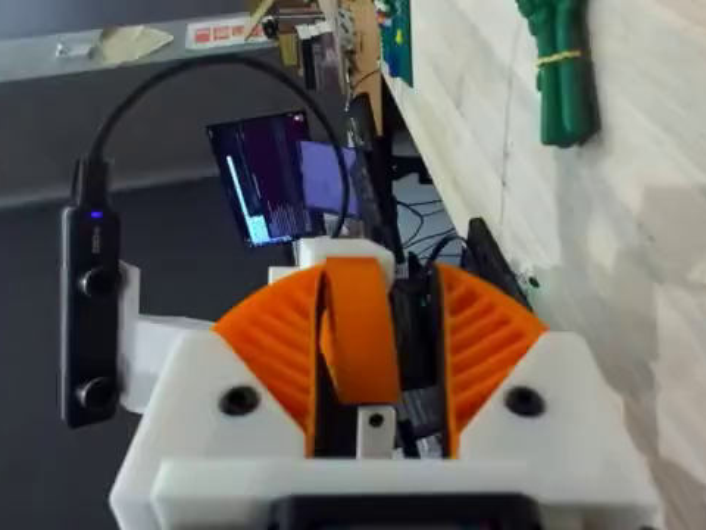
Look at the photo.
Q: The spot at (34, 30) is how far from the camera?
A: I'd estimate 391.3 cm.
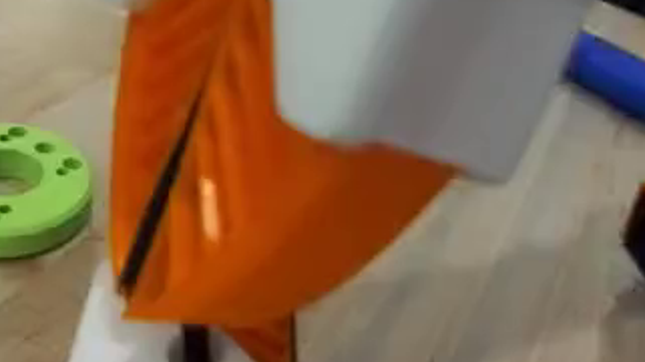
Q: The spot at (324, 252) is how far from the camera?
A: I'd estimate 11.6 cm.
